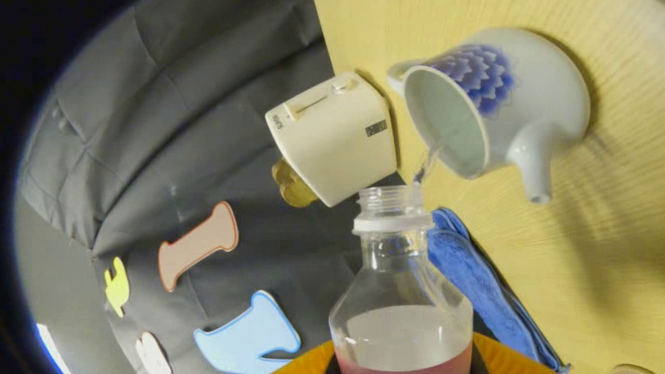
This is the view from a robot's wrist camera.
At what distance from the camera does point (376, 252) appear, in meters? 0.101
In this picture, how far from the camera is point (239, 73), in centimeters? 46.5
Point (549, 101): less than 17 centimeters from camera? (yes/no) yes
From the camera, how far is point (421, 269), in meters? 0.096
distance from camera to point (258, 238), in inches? 23.7
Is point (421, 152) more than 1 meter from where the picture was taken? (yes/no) no
